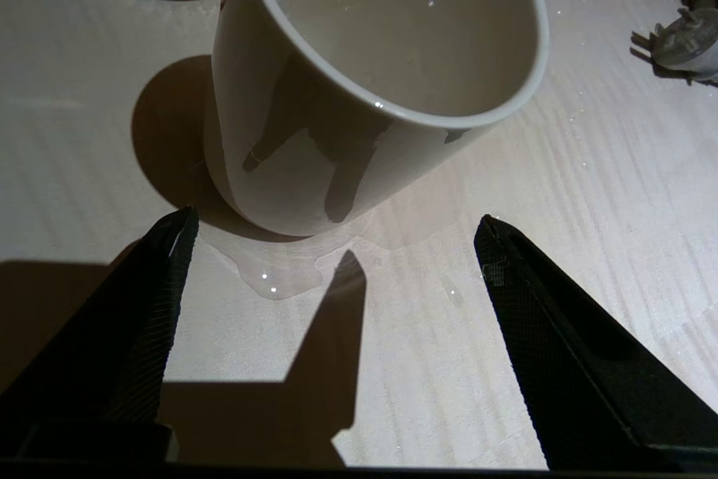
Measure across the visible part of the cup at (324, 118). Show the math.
Real span ≈ 7.3 cm
Edge pixels: (218, 118), (505, 118)
Span in pixels = 505 - 218 = 287 px
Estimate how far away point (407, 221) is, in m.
0.210
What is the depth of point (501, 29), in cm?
11.4
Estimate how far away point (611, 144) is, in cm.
27.2
